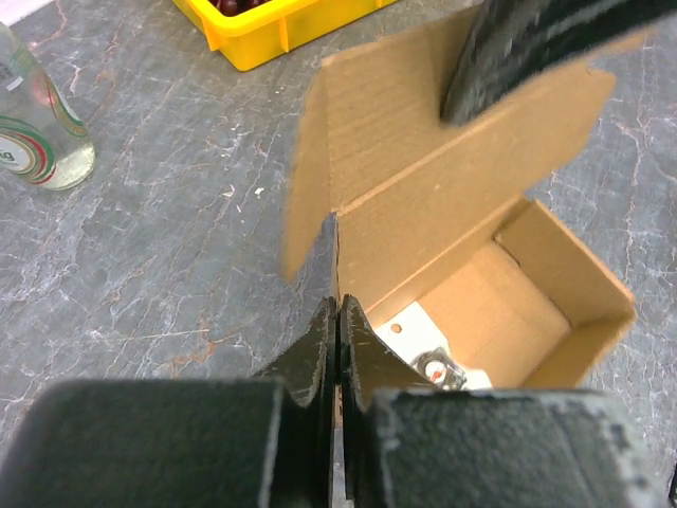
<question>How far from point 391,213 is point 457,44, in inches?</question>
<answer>About 2.5 inches</answer>
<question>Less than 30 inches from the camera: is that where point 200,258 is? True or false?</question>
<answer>True</answer>
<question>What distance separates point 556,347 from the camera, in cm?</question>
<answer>About 28.6 centimeters</answer>
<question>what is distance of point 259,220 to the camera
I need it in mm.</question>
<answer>About 335 millimeters</answer>
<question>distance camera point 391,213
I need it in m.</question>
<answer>About 0.164 meters</answer>
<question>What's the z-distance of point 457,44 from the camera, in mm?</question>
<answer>About 124 millimeters</answer>
